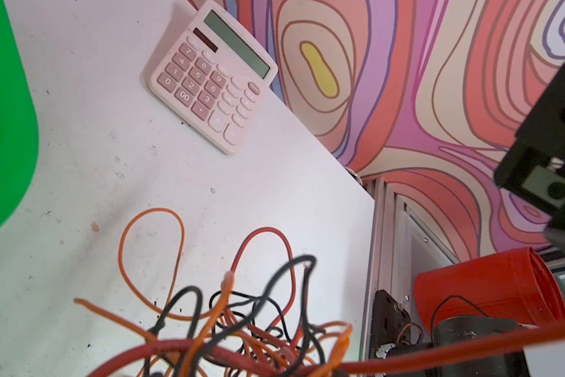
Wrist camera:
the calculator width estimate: 5 in.
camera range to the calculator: 16 in.
